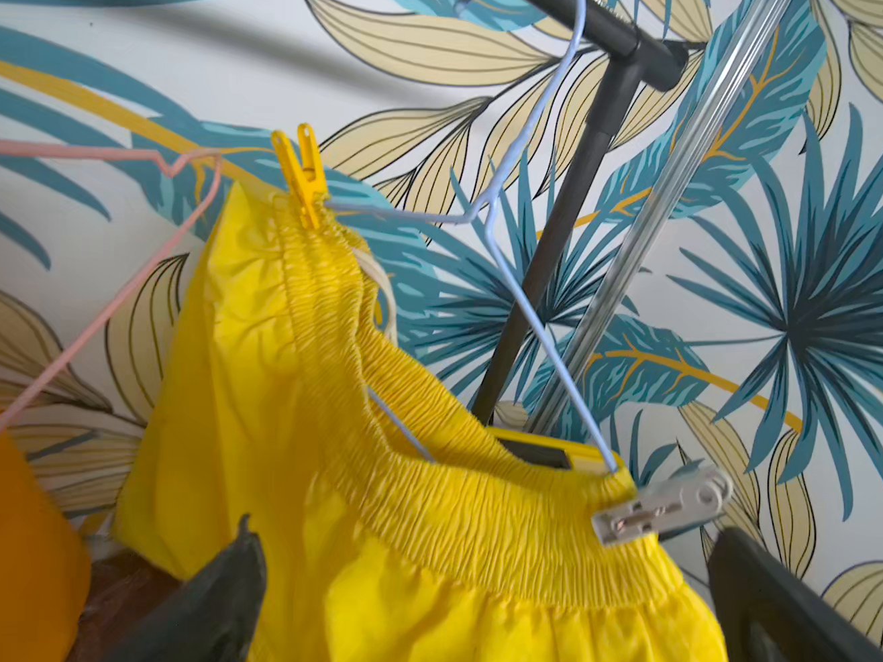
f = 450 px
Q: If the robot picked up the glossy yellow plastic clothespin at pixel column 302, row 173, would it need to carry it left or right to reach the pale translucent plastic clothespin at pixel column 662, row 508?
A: right
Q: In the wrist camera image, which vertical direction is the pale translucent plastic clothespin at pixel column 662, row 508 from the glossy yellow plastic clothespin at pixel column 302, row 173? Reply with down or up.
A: down
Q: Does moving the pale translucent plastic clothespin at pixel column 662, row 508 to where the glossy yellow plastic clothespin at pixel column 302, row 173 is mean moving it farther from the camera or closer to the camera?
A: farther
